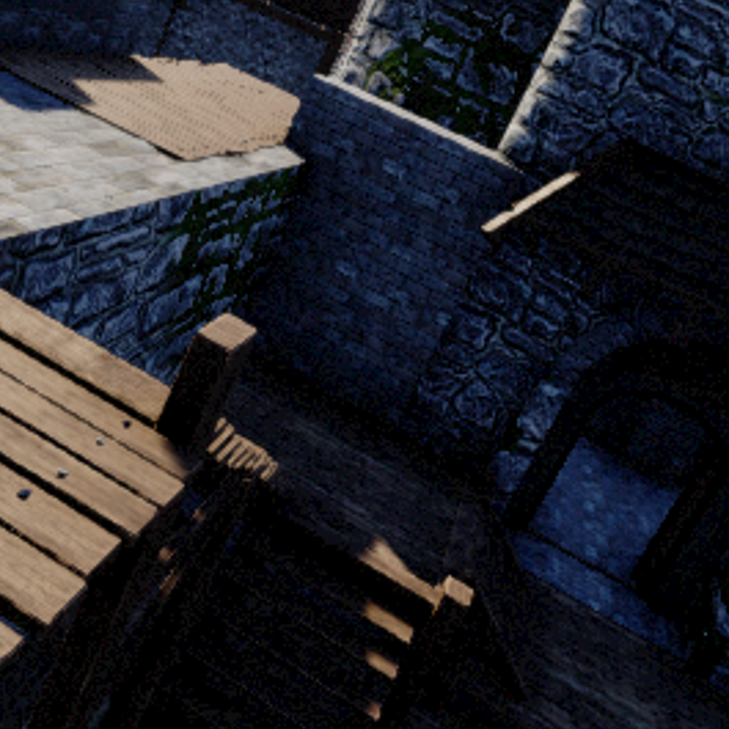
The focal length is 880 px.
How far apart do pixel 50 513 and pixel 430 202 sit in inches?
349

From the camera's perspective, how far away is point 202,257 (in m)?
8.95

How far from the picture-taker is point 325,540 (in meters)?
9.23

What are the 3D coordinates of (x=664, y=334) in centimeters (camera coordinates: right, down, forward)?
(357, -46, 1114)

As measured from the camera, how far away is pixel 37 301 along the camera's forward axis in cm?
591

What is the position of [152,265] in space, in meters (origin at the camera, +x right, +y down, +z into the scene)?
(-1.91, -0.91, 7.69)

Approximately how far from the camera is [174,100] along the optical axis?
35.7 ft

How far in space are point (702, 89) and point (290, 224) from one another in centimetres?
532

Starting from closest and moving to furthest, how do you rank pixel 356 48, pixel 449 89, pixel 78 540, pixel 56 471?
1. pixel 78 540
2. pixel 56 471
3. pixel 449 89
4. pixel 356 48

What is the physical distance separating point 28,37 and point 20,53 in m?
0.57

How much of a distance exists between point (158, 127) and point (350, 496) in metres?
4.63

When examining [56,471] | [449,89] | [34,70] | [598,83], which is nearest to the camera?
[56,471]

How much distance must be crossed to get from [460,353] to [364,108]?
11.3ft

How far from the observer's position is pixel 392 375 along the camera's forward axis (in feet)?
39.6

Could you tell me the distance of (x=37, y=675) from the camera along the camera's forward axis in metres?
10.3

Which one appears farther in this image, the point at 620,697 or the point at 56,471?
the point at 620,697

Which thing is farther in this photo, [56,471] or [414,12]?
[414,12]

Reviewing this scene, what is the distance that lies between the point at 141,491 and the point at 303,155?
8.73 m

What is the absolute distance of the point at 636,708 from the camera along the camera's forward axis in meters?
11.0

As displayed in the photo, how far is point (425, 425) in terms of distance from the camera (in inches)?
484

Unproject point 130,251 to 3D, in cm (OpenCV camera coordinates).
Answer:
(-193, -94, 703)

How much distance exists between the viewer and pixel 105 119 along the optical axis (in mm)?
8514

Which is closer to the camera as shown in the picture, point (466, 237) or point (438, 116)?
point (466, 237)
